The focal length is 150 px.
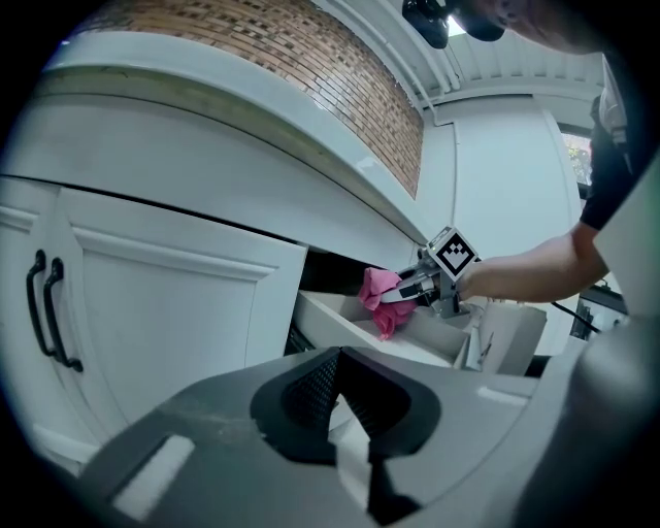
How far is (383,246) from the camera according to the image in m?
0.286

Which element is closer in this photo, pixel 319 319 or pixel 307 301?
pixel 319 319

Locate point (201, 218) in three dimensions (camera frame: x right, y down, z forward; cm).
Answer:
(-12.1, -4.5, 11.5)

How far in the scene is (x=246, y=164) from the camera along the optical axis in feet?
0.403

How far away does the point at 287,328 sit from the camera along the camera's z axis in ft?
0.634

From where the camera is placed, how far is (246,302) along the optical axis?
0.501 feet

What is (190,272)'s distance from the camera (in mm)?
112

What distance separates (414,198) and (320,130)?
4.764ft

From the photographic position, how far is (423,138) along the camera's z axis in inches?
48.74

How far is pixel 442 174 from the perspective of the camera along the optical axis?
3.607 feet

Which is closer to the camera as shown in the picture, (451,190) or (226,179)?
(226,179)

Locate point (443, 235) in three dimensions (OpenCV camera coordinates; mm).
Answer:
(187, -53, 229)

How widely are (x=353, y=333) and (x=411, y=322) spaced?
0.778 ft

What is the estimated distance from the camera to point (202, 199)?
0.351ft

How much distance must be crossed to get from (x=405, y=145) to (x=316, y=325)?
1.539m

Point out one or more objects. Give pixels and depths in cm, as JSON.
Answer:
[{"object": "cloth", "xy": [375, 303], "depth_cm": 26.1}]

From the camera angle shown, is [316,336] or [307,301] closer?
[316,336]

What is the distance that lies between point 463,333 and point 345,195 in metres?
0.334
